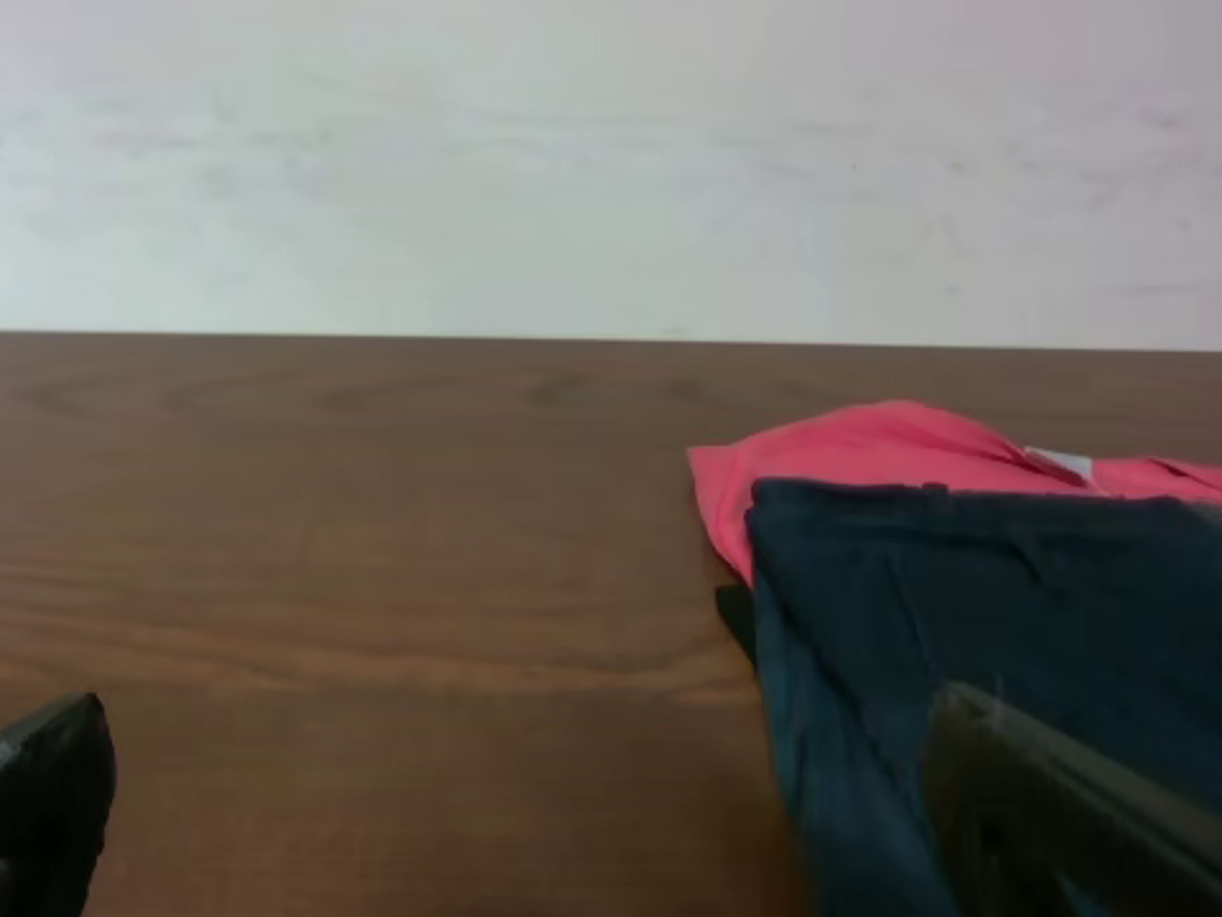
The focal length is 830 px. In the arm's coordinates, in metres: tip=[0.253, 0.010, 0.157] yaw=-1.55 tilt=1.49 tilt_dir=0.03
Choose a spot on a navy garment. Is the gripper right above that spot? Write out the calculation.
Navy garment: at (1131, 612)
Spot straight below the gripper: below the picture
Gap right in the picture ≈ 0.242 m
Gap up in the picture ≈ 0.191 m
Picture right, in the arm's axes = (cos(yaw), sin(yaw)) = (cos(-1.55), sin(-1.55)) = (0.021, -1.000)
Picture up, in the arm's axes = (-sin(yaw), cos(yaw)) = (1.000, 0.021)
Move = gap right * picture right + gap up * picture up = 0.242 * (0.021, -1.000) + 0.191 * (1.000, 0.021) = (0.196, -0.238) m
New position = tip + move = (0.253, 0.010) + (0.196, -0.238) = (0.449, -0.228) m
Distance to move = sqrt(0.196^2 + (-0.238)^2) = 0.308 m
Lined up (within 0.02 m)? 0.308 >= 0.02, so no
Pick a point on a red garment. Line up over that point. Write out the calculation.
Red garment: at (877, 444)
Spot straight below the gripper: below the picture
Gap right in the picture ≈ 0.197 m
Gap up in the picture ≈ 0.339 m
Picture right, in the arm's axes = (cos(yaw), sin(yaw)) = (cos(-1.55), sin(-1.55)) = (0.021, -1.000)
Picture up, in the arm's axes = (-sin(yaw), cos(yaw)) = (1.000, 0.021)
Move = gap right * picture right + gap up * picture up = 0.197 * (0.021, -1.000) + 0.339 * (1.000, 0.021) = (0.343, -0.190) m
New position = tip + move = (0.253, 0.010) + (0.343, -0.190) = (0.596, -0.180) m
Distance to move = sqrt(0.343^2 + (-0.190)^2) = 0.392 m
Lined up before moving (within 0.02 m)? 0.392 >= 0.02, so no
